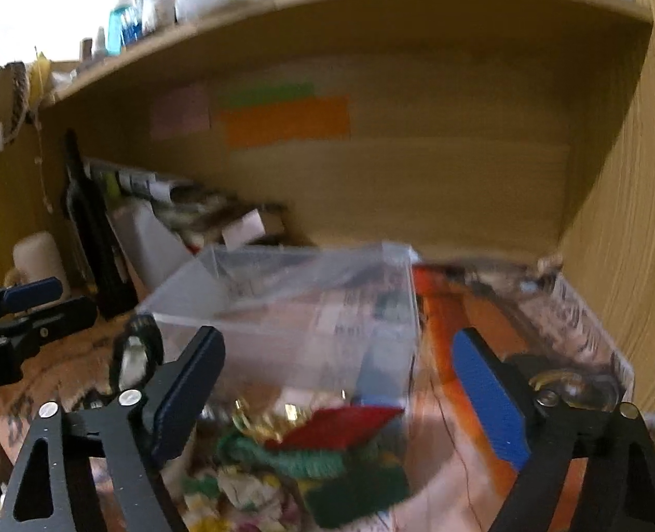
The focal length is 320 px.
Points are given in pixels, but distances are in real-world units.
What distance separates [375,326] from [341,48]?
357mm

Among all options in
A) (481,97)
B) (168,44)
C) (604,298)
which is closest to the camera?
(168,44)

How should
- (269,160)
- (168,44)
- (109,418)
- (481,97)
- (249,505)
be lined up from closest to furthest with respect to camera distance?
(109,418)
(249,505)
(168,44)
(481,97)
(269,160)

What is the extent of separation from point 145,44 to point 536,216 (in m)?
0.536

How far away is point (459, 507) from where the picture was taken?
0.489 ft

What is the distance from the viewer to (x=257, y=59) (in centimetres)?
37.3

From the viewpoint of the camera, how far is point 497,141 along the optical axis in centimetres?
36.6

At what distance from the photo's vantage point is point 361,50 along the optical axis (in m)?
0.358

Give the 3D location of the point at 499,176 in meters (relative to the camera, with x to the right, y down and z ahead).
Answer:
(0.238, -0.122, 0.386)

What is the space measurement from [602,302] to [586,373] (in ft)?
0.259

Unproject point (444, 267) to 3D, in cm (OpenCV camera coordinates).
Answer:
(17.7, 0.4, 46.7)

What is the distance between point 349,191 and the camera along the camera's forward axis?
0.464m

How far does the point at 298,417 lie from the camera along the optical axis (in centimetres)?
22.4

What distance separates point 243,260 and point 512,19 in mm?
420

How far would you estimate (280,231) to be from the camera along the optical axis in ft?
1.629

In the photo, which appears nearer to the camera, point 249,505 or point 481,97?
point 249,505

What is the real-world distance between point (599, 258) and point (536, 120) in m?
0.203

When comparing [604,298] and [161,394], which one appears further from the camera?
[604,298]

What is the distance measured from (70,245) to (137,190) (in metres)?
0.157

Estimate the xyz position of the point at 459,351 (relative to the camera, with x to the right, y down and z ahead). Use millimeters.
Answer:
(46, 31, 105)

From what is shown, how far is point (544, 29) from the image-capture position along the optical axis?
0.195 metres

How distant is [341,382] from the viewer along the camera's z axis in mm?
266

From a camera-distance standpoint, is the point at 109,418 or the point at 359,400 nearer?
the point at 109,418
